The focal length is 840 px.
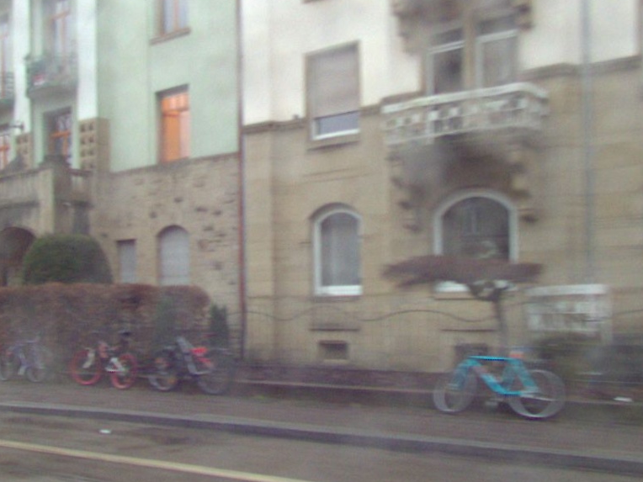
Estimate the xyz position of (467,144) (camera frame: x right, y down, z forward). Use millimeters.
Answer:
(2704, -1754, 16445)

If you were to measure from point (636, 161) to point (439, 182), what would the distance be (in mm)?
3697

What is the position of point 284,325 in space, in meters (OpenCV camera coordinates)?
(-0.94, 1.97, 20.28)

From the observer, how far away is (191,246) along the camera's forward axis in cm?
2202

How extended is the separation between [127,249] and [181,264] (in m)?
2.16

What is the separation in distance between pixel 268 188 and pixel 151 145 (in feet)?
14.7

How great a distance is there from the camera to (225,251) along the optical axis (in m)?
21.4

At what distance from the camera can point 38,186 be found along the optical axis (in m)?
22.7

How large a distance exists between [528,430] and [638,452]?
1696 millimetres

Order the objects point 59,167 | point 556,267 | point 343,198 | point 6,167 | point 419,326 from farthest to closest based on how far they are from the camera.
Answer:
point 6,167 > point 59,167 > point 343,198 > point 419,326 > point 556,267

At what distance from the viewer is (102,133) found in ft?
77.9

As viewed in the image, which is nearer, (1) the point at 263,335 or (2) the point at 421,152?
(2) the point at 421,152

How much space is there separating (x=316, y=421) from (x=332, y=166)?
9731mm

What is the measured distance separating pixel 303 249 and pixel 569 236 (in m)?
6.28

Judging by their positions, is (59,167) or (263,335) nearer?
(263,335)

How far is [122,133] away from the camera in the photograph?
2366 cm

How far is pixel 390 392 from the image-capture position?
11842 millimetres

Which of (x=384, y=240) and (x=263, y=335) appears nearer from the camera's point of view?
(x=384, y=240)

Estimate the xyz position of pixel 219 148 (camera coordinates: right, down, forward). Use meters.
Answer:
(-2.67, -2.32, 21.67)

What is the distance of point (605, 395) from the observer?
1136cm

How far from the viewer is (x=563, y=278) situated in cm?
1644

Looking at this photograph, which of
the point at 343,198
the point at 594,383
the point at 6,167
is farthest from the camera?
the point at 6,167

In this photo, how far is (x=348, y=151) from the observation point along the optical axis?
774 inches
